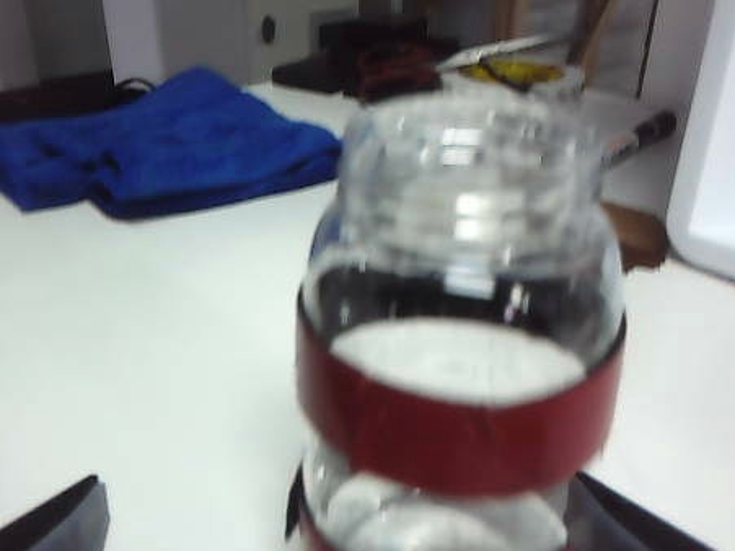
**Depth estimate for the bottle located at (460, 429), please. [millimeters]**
Looks like 128mm.

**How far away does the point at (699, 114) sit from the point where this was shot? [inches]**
14in from the camera.

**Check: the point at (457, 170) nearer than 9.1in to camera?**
yes

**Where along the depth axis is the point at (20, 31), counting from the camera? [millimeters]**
The depth is 3821mm.

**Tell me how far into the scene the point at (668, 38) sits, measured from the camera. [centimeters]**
The camera is 63cm from the point at (668, 38).

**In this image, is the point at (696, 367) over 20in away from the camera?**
no

